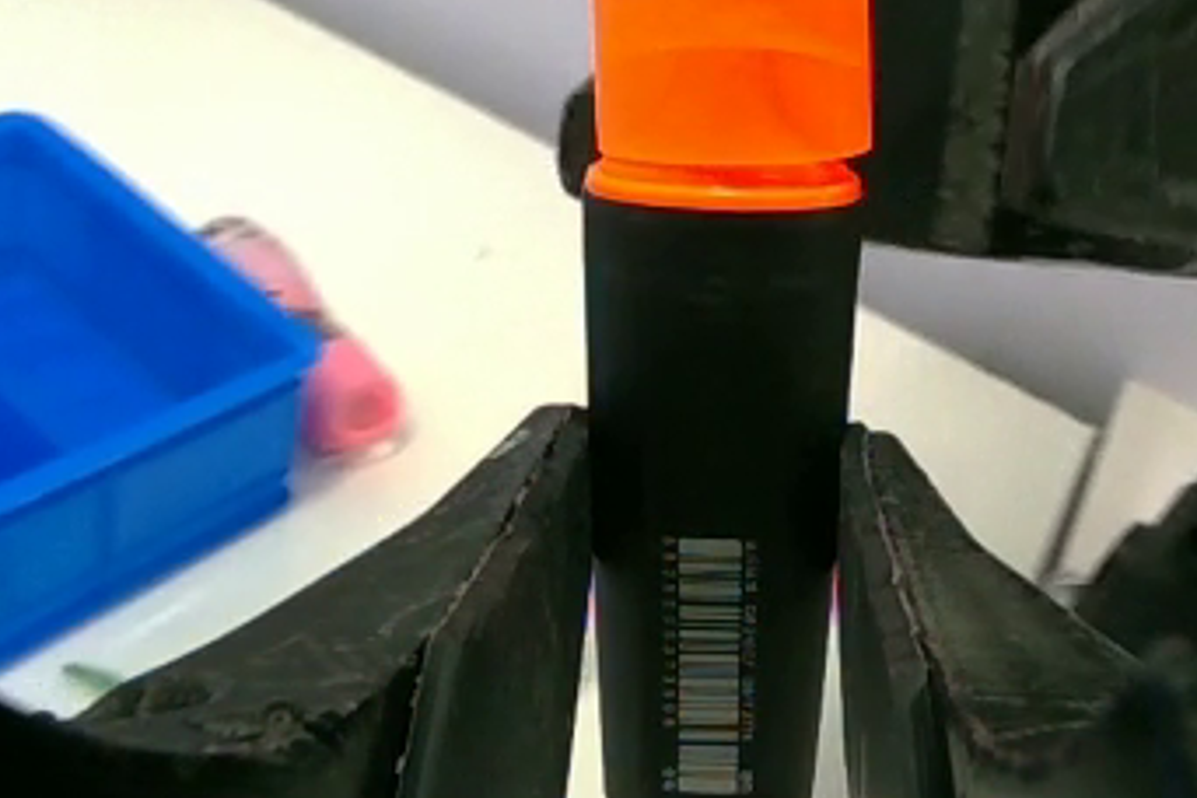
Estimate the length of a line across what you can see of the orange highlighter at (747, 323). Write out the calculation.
True size ≈ 2.6 cm
Edges: (589, 323), (852, 323)
Apparent size = 852 - 589 = 263 px
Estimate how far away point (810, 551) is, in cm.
13.9
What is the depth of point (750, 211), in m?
0.127
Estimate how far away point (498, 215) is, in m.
0.773
